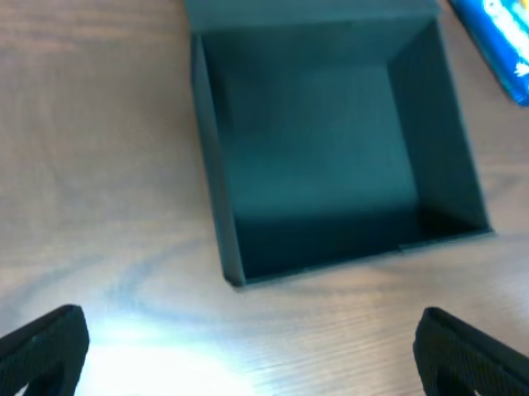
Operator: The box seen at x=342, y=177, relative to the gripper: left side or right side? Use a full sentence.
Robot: To line up with the box seen at x=342, y=177, the gripper must shift right.
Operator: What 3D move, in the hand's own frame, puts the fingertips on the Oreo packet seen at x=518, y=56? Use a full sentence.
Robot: The hand-frame displacement from the fingertips to the Oreo packet seen at x=518, y=56 is 26.6 centimetres right, 4.5 centimetres up and 30.4 centimetres forward.
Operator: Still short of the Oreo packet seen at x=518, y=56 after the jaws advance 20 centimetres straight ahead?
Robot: yes
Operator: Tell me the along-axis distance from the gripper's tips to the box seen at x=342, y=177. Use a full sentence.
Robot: Depth-wise, along the approach, the box seen at x=342, y=177 lies in front of the fingers by 23.8 centimetres.
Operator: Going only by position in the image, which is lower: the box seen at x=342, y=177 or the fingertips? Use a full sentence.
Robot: In the image, the fingertips appear lower than the box seen at x=342, y=177.
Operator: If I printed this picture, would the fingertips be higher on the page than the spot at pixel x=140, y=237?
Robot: No.
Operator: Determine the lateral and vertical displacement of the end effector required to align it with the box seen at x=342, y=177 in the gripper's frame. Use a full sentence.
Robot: In the gripper's own frame, pointing the fingers straight at the box seen at x=342, y=177 calls for a shift of 8.8 centimetres right and 5.7 centimetres down.
